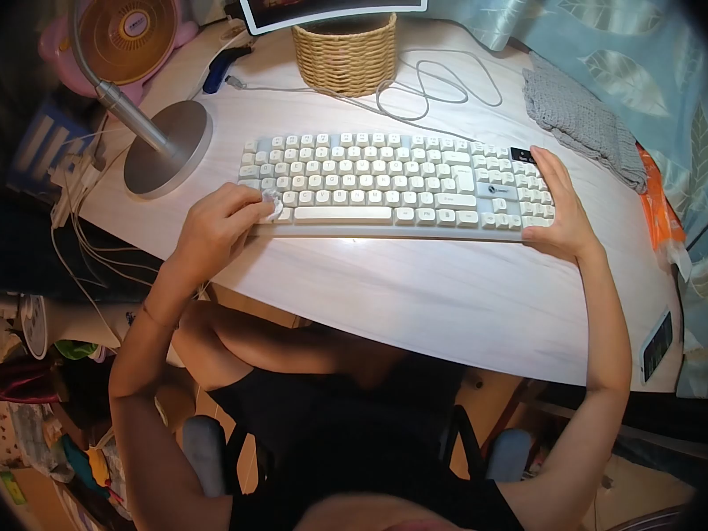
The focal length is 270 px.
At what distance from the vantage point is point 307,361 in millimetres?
490

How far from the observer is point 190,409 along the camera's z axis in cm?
96.4

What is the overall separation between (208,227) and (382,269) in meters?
0.181

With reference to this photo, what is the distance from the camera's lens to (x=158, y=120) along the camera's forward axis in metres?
0.329

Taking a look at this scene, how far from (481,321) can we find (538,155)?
0.225m

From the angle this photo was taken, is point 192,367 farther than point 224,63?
Yes

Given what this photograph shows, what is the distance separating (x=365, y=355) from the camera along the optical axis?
1.687 feet

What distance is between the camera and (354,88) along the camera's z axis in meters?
0.320

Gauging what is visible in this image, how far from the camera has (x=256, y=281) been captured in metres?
0.294

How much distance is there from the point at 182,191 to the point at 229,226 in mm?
168

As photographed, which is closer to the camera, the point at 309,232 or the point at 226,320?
the point at 309,232

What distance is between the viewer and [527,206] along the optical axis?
0.279 m

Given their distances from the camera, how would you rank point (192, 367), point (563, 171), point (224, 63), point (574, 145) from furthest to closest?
point (192, 367) → point (224, 63) → point (574, 145) → point (563, 171)

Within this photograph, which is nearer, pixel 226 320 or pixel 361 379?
pixel 226 320

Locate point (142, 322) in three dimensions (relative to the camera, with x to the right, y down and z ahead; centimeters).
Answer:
(-23.6, 6.5, 23.1)

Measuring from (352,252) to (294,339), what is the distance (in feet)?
0.861

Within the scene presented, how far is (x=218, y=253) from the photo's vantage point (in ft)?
0.768

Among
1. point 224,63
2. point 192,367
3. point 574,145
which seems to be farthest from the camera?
point 192,367

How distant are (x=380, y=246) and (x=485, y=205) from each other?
134 mm

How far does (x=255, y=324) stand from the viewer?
1.508ft

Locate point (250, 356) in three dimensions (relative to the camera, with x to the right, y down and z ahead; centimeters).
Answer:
(-19.3, 17.1, 46.3)

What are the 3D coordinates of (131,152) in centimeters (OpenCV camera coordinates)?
(-37.9, -19.3, 31.5)

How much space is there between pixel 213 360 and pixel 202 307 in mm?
105
